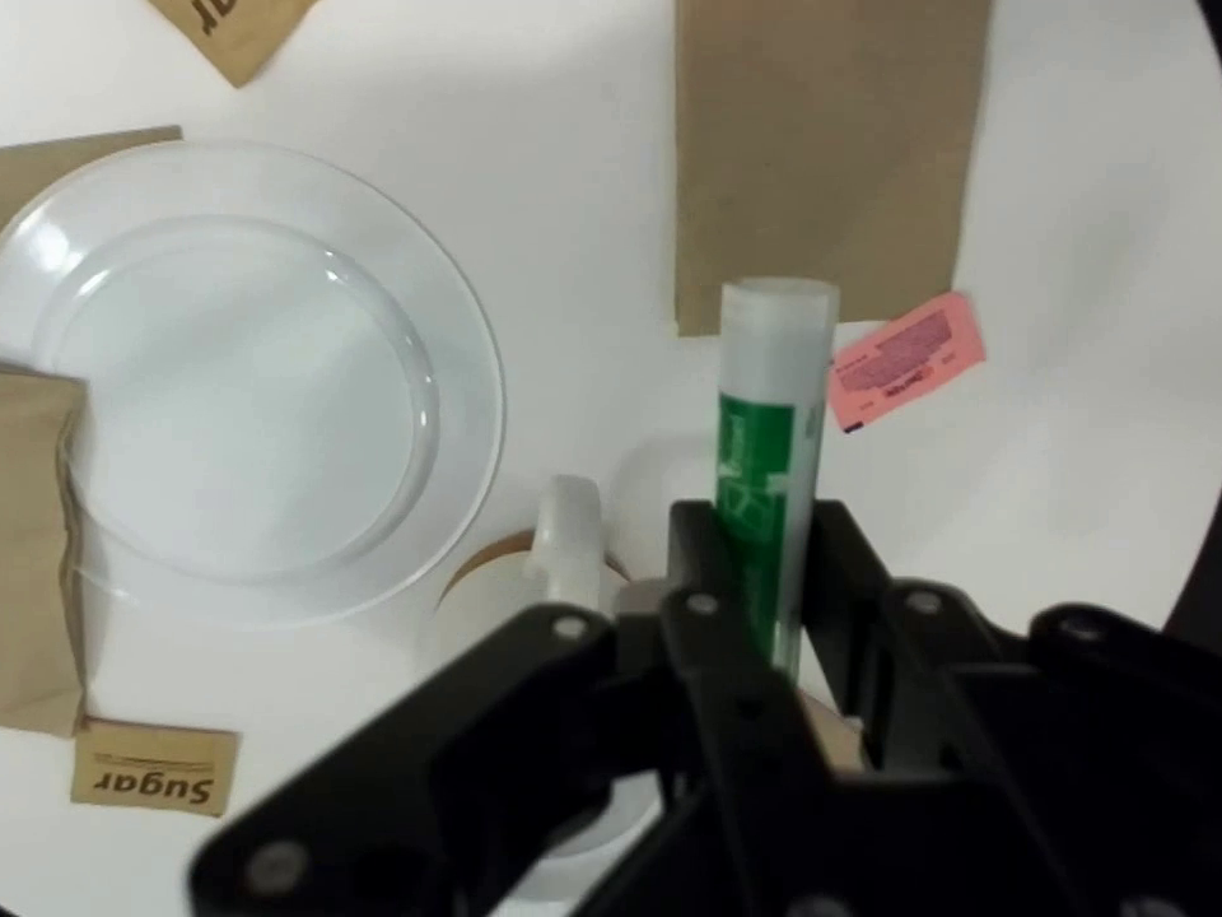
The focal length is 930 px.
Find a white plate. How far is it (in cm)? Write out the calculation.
Position in the image: (214, 278)
Edges: (124, 153), (371, 603)
Apparent size = sqrt((371 - 124)^2 + (603 - 153)^2) = 513 px
Actual size: about 18.7 cm
Depth = focal length * actual size / apparent size = 930 * 18.7 / 513 = 33.9 cm
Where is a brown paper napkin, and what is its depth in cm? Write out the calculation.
Position in the image: (825, 84)
Edges: (679, 167), (966, 167)
Apparent size = 966 - 679 = 287 px
Actual size: about 10.5 cm
Depth = focal length * actual size / apparent size = 930 * 10.5 / 287 = 34.0 cm
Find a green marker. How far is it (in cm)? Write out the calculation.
Position in the image: (779, 310)
Edges: (717, 470), (814, 479)
Apparent size = sqrt((814 - 717)^2 + (479 - 470)^2) = 97 px
Actual size: about 1.6 cm
Depth = focal length * actual size / apparent size = 930 * 1.6 / 97 = 15.3 cm
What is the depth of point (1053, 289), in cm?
35.9
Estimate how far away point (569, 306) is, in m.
0.344
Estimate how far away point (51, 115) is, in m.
0.304
